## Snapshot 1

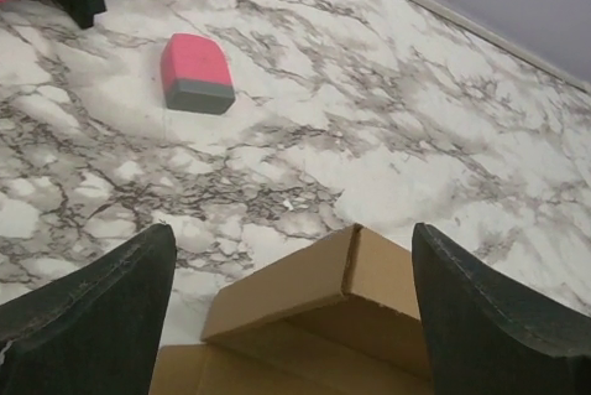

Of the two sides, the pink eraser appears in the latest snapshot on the left.
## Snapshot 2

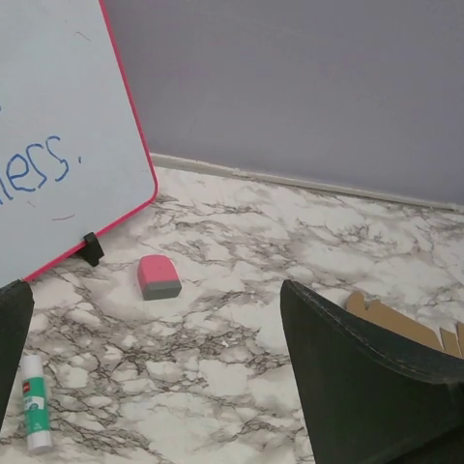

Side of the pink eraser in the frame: left.
